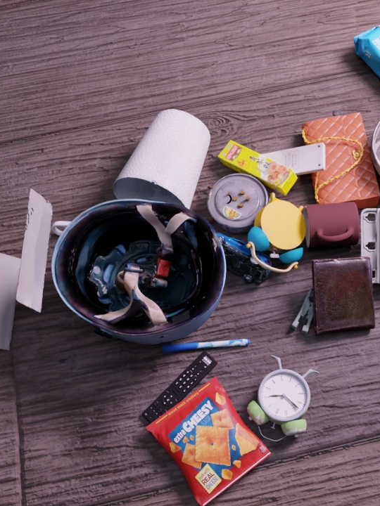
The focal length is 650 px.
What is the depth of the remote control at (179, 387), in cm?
101.9
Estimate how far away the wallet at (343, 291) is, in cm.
104.0
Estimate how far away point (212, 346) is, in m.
1.036
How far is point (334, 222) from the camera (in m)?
1.036
